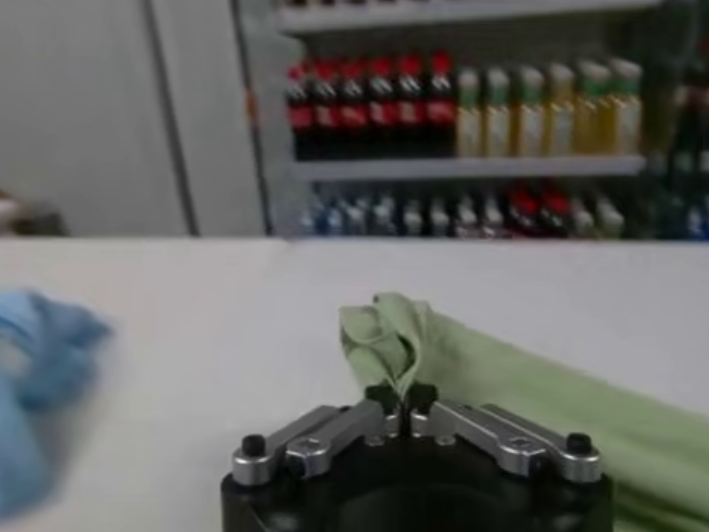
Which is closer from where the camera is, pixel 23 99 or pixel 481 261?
pixel 481 261

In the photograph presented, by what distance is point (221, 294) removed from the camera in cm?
50.3

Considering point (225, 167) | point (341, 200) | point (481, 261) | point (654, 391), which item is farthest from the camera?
point (225, 167)

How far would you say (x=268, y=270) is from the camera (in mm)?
539

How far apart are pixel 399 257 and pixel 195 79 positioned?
168.1 centimetres

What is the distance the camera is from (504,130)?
1.174 meters

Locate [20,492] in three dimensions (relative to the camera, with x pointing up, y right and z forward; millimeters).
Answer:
(-135, -200, 296)

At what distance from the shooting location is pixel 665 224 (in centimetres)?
110.0

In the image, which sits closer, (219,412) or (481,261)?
(219,412)

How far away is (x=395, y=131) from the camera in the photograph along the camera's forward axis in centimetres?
123.6

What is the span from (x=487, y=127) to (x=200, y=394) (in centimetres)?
101.7

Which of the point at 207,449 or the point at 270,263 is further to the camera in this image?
the point at 270,263

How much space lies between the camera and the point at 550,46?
52.27 inches

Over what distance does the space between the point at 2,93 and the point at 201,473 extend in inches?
94.68

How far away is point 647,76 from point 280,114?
88.9cm

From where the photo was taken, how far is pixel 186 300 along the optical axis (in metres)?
0.501

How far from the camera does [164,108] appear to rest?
6.462 feet

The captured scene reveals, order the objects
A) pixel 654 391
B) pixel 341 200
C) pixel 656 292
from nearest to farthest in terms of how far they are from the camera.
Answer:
1. pixel 654 391
2. pixel 656 292
3. pixel 341 200

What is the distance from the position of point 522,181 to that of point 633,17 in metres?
0.479

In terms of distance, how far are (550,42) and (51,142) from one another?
2027 millimetres

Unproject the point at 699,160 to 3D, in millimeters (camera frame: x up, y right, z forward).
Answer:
(231, 755, 1034)

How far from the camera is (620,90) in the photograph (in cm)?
110.7

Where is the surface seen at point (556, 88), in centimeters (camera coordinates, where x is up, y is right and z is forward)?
(41.6, 47.6, 113.0)
